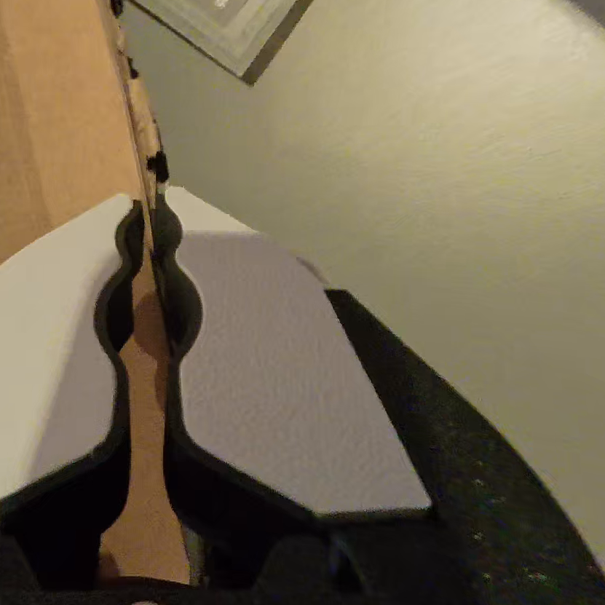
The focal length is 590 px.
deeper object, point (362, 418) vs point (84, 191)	point (84, 191)
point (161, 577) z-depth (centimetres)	16.7
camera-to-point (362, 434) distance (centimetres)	7.8
